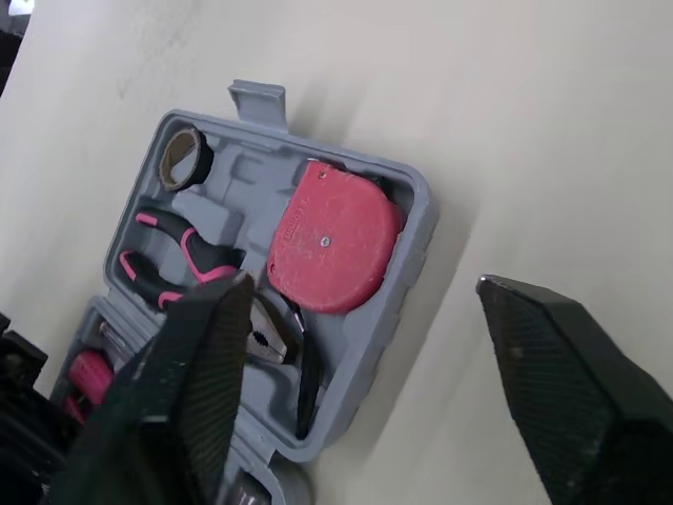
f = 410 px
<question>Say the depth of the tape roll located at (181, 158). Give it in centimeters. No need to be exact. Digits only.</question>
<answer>26</answer>
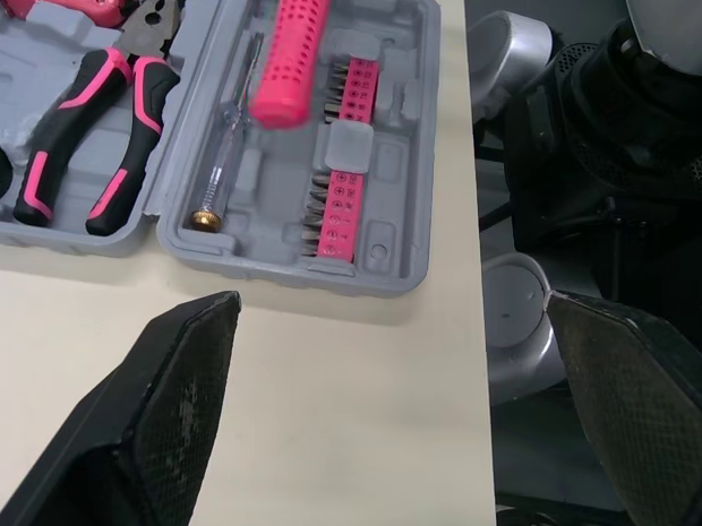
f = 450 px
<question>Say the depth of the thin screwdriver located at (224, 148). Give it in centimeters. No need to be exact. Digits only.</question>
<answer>22</answer>
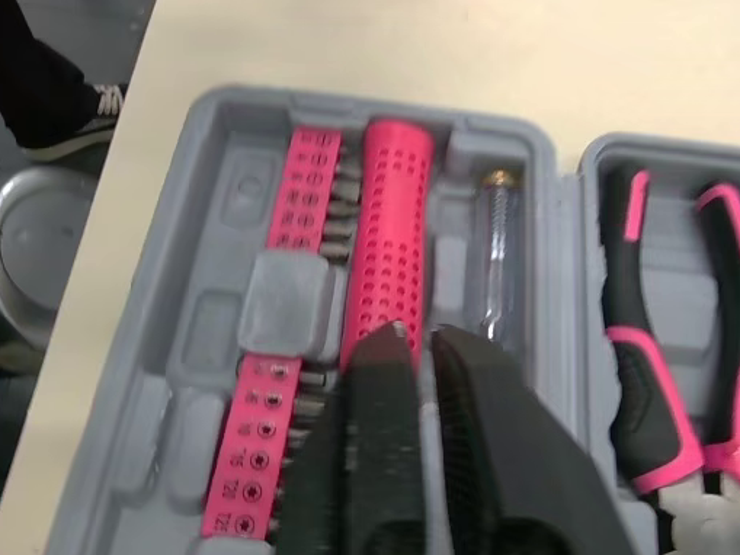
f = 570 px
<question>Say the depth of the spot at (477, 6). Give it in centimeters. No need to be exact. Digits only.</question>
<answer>24</answer>
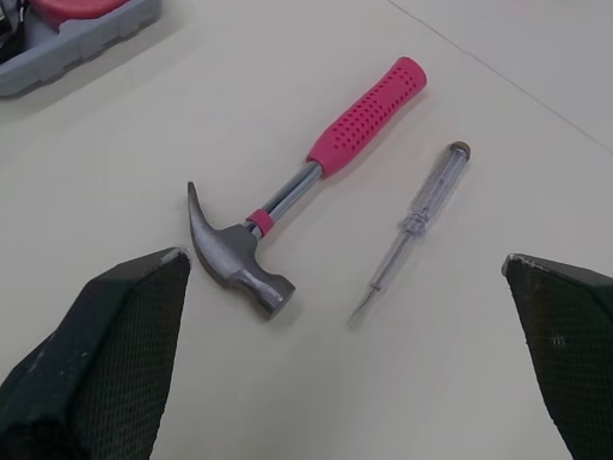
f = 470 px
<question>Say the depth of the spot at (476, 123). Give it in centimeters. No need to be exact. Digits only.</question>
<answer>29</answer>
